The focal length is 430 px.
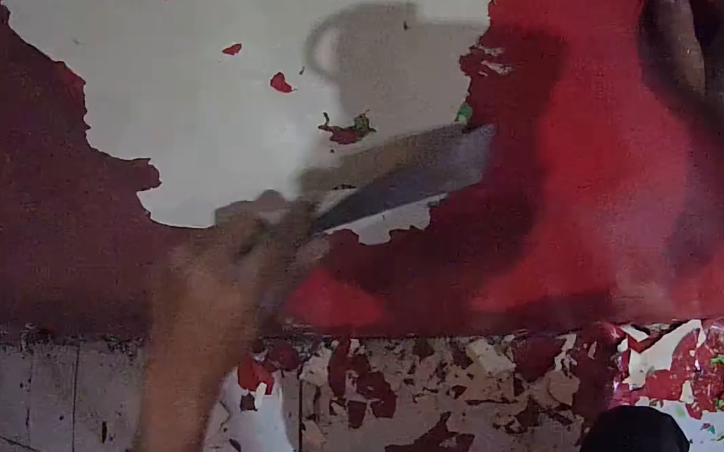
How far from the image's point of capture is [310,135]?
251mm

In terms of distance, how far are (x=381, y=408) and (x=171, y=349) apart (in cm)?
55.2

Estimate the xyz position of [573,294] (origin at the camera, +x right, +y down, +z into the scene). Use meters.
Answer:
(0.385, 0.119, 0.702)

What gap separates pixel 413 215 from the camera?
1.127ft

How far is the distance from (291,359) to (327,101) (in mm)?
612

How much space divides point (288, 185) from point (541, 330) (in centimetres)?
59.1

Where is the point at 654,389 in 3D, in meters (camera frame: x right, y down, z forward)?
(0.534, 0.286, 0.601)

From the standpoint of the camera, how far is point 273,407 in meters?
0.714

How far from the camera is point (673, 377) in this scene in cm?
60.6

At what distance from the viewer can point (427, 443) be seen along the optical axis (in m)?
0.649

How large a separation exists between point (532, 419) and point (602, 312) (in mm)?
241

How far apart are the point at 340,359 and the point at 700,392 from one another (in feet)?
2.351

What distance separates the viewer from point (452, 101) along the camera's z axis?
22.1 cm

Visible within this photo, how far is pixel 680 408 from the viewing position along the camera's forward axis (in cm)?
58.4

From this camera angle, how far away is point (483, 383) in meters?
0.675

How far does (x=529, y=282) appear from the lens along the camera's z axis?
2.345 feet

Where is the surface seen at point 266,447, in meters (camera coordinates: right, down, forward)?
(-0.186, 0.393, 0.686)
